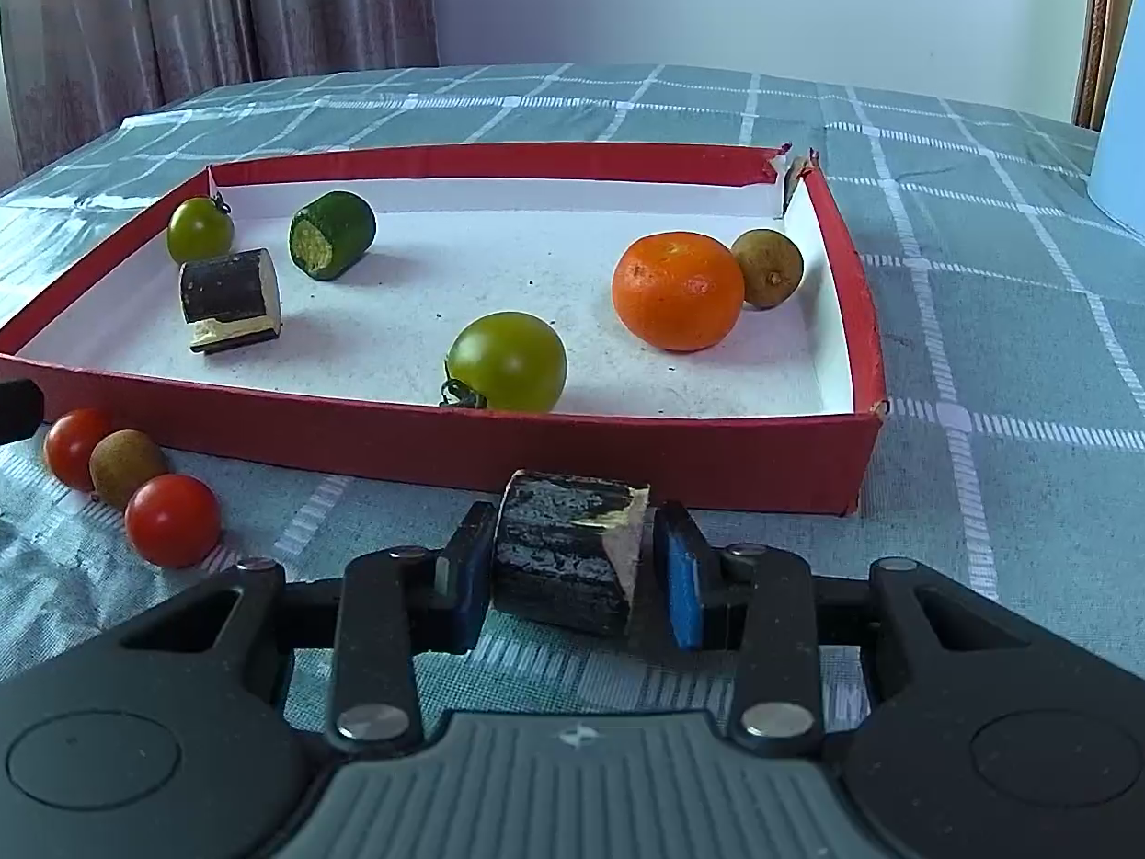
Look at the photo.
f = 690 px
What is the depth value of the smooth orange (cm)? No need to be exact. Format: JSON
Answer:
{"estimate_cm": 22}
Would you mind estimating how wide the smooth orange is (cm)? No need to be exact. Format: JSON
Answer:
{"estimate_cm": 4}
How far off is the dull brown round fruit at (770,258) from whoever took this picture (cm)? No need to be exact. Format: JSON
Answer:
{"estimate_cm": 24}
